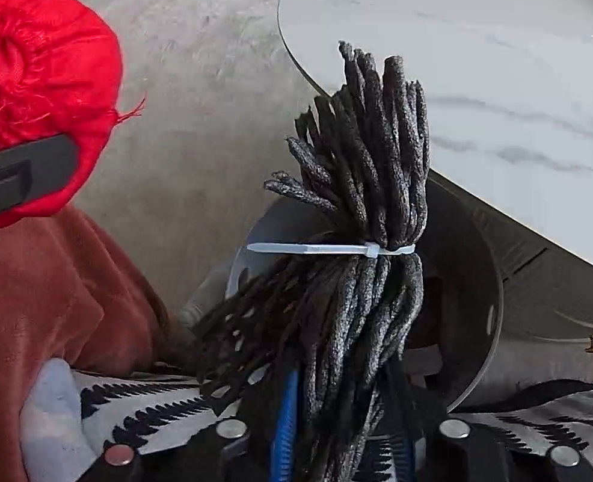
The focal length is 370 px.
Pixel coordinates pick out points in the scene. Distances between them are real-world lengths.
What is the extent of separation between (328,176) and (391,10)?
17.6cm

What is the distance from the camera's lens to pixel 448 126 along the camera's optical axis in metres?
0.174

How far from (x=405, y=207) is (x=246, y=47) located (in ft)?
2.790

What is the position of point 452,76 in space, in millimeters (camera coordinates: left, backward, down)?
(-87, -185, -97)

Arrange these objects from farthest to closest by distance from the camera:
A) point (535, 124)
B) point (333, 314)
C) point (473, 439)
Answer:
point (535, 124) > point (333, 314) > point (473, 439)

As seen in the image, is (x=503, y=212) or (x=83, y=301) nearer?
(x=503, y=212)

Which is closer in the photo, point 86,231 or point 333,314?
point 333,314

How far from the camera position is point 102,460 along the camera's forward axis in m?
0.063

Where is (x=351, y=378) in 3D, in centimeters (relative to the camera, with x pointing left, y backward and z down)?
(-1.5, -9.9, 3.9)

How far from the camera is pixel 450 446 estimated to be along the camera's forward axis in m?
0.065

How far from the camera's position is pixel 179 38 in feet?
2.938

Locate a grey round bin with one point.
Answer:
(468,290)

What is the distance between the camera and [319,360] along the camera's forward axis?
102 millimetres

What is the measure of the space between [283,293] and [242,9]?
101.0 centimetres

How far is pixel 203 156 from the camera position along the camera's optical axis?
0.717 m

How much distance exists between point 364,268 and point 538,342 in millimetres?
493

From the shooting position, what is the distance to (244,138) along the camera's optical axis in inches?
27.80

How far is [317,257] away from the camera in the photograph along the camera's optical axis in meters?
0.120
